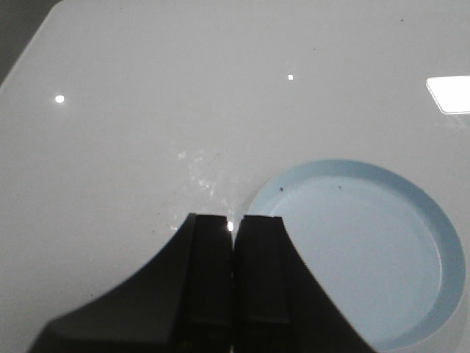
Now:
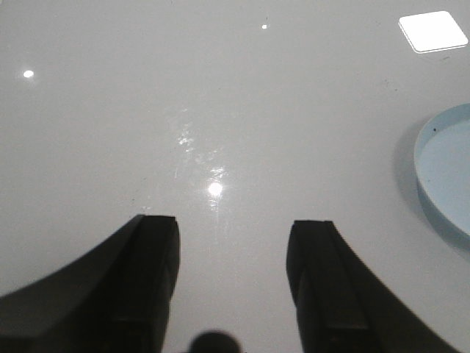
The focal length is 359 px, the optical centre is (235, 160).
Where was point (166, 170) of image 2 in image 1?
[197, 187]
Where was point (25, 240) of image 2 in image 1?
[35, 247]
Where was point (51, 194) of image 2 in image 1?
[71, 200]
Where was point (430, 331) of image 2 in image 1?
on the gripper
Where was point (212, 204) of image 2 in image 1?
hidden
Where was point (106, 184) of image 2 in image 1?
[131, 195]
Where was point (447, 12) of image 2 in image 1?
out of view
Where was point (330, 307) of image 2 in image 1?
on the gripper
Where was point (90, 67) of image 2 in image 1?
[129, 77]
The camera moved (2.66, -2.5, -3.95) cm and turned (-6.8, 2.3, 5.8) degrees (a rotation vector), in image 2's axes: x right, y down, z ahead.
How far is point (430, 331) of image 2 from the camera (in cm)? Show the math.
Same point in image 1: it moves with the camera, so can't triangulate
Depth ≈ 6.9 cm
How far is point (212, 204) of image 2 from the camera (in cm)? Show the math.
Same point in image 1: hidden, so can't triangulate
Depth ≈ 39.4 cm
